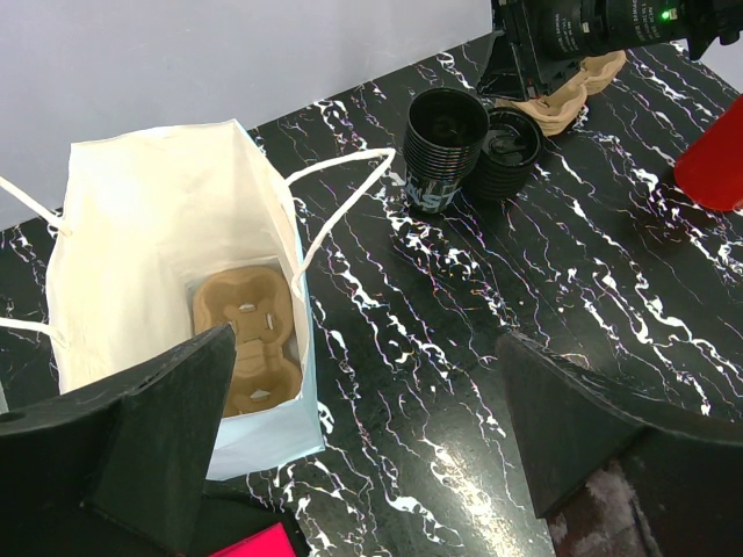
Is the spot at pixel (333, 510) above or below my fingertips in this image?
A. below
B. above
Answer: A
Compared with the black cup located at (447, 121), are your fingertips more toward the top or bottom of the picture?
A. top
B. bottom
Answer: B
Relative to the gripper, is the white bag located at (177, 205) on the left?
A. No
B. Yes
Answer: B
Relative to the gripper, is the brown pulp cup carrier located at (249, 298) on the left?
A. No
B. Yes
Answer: B
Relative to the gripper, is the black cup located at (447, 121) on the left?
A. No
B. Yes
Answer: A
